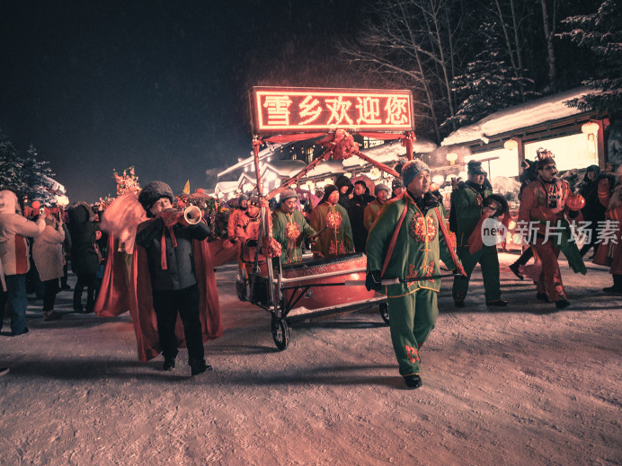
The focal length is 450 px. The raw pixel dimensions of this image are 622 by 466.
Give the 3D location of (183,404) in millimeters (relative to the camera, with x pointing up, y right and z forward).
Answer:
(-1432, -1059, 3744)

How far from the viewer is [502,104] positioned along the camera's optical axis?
73.0 ft

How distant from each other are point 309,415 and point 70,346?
13.4 feet

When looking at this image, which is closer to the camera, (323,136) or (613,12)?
(323,136)

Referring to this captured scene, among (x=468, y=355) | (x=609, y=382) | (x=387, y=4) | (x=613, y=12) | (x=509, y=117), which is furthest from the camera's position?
(x=387, y=4)

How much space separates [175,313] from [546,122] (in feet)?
46.4

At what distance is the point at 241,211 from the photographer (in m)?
9.28

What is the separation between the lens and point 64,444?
3209mm

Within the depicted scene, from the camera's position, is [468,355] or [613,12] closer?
[468,355]

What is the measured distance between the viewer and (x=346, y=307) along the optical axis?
17.3 feet

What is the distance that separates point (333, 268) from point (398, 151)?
16.7m

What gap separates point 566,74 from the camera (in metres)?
21.2

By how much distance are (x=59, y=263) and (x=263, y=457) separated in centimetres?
640

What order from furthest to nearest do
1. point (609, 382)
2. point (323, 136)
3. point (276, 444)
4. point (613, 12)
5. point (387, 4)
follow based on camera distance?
point (387, 4) → point (613, 12) → point (323, 136) → point (609, 382) → point (276, 444)

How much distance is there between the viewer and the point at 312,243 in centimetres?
769

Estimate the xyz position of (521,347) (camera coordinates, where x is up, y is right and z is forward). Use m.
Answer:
(-1.18, 2.16, 4.52)

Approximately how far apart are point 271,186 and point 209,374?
39094 millimetres

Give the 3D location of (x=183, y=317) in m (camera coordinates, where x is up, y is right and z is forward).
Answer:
(-0.84, -1.26, 4.47)

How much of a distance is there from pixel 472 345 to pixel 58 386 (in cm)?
422

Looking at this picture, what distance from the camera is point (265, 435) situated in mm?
3093

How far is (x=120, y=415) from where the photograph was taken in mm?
3634

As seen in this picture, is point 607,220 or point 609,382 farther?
point 607,220

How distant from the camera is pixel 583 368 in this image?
3867mm
